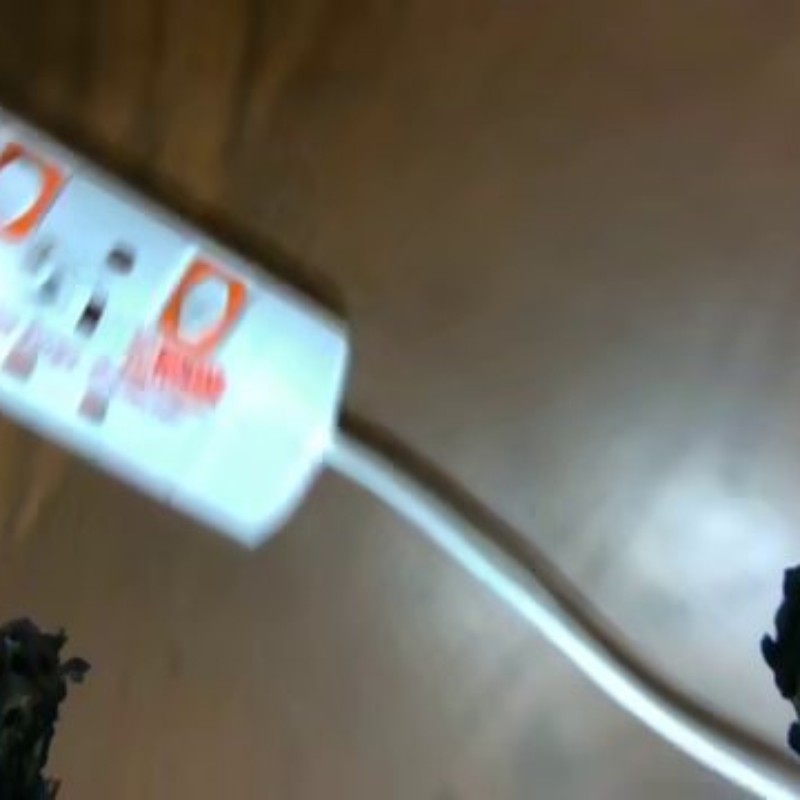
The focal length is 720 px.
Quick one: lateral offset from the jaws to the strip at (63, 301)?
left by 83 mm
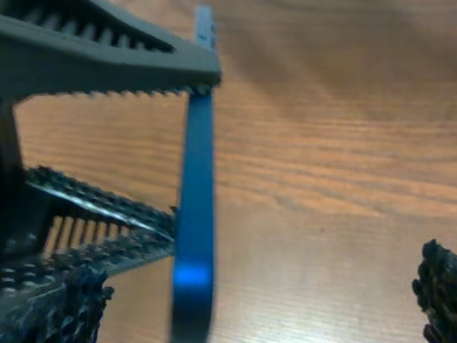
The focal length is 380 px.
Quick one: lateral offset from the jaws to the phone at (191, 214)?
left by 10 mm
